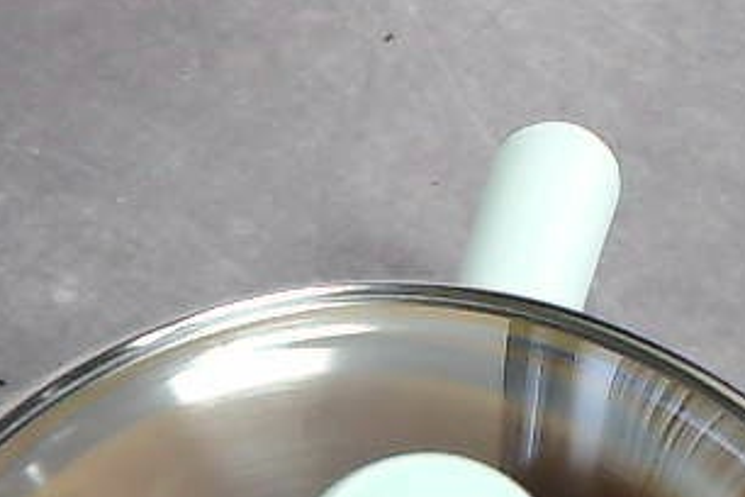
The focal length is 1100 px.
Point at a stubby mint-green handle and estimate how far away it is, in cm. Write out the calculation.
Position in the image: (551, 191)
Edges: (486, 193), (606, 232)
Span in pixels = √((606 - 486)² + (232 - 193)²) = 126 px
Real span ≈ 2.9 cm
Distance from the camera = focal length · real span / span in pixels = 1100 · 2.9 / 126 = 25.3 cm
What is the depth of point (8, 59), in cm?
44.3
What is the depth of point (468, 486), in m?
0.116
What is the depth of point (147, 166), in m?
0.413
